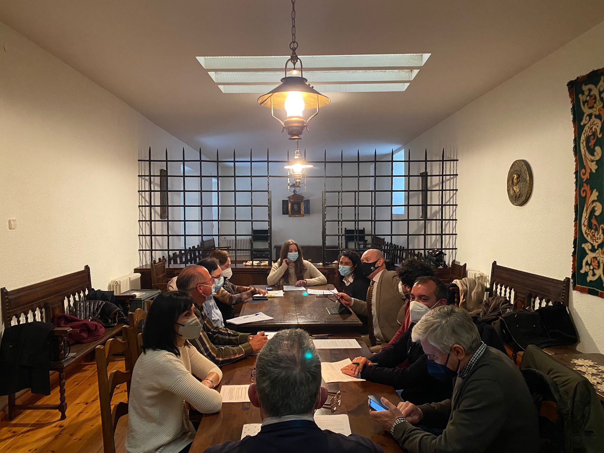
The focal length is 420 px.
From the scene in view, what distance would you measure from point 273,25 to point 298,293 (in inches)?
104

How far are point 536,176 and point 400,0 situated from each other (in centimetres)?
245

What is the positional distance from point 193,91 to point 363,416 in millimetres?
4614

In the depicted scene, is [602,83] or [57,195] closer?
[602,83]

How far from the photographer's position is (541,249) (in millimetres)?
4250

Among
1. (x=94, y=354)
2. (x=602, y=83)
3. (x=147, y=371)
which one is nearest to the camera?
(x=147, y=371)

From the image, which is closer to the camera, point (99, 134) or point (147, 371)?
point (147, 371)

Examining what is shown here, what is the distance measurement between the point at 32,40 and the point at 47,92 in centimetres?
47

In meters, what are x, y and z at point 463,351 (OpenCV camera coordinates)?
(0.65, 0.50, 1.69)

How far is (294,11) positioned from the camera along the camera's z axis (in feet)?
10.3

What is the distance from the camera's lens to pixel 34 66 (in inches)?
150

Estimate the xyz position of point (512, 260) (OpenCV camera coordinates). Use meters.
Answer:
(2.43, 0.39, 4.84)

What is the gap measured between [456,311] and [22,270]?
359 cm

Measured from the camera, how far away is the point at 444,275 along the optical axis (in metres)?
6.42

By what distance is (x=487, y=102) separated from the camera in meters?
5.47

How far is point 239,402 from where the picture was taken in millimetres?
1911

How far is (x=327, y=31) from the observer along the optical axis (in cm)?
361

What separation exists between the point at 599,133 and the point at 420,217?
5.38 metres

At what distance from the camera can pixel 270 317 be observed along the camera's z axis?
3.46 m

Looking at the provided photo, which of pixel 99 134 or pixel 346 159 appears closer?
pixel 99 134

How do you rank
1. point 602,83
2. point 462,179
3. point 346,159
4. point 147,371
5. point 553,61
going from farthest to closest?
1. point 346,159
2. point 462,179
3. point 553,61
4. point 602,83
5. point 147,371

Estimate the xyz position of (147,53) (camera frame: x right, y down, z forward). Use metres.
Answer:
(-1.48, -1.67, 4.03)

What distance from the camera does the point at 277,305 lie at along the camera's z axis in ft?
12.9
